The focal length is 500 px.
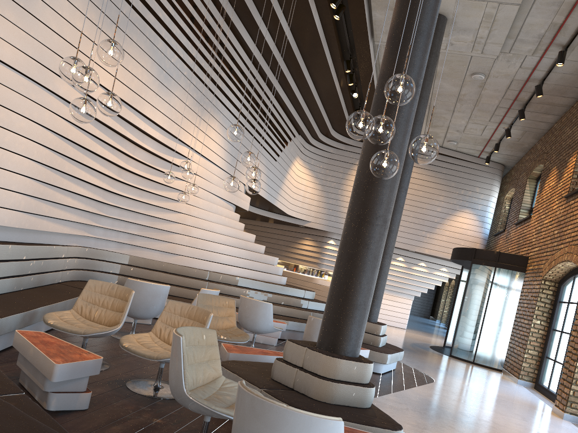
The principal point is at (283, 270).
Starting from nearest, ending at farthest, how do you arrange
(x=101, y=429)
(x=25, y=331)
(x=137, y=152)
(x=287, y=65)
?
(x=101, y=429) → (x=25, y=331) → (x=137, y=152) → (x=287, y=65)

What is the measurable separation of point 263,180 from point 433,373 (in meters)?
6.23

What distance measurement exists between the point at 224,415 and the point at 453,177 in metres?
15.1

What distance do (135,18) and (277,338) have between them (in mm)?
4974

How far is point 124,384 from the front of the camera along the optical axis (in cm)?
435

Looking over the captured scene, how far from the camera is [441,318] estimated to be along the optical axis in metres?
27.5

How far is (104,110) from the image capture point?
134 inches

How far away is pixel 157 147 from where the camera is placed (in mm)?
7480

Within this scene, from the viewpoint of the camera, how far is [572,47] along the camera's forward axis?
28.4 ft

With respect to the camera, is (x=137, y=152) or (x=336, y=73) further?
(x=336, y=73)

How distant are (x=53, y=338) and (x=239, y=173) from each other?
7.34m

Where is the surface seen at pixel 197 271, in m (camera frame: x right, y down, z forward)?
(-1.52, 0.02, 8.89)

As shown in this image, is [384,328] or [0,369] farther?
[384,328]

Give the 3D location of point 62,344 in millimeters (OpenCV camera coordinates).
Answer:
(-1671, 566, 3776)

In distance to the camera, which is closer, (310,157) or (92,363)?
(92,363)

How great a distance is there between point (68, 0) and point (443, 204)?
13.6 m

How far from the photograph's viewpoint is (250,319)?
23.1 ft

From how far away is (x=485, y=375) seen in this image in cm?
1034

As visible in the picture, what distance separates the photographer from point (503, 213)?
16715mm

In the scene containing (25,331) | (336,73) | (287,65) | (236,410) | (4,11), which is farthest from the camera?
(336,73)

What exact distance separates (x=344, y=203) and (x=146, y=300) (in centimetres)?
1126

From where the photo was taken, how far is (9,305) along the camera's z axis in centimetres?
471

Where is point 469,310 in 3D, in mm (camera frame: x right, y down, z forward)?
(4568, 985, 12215)
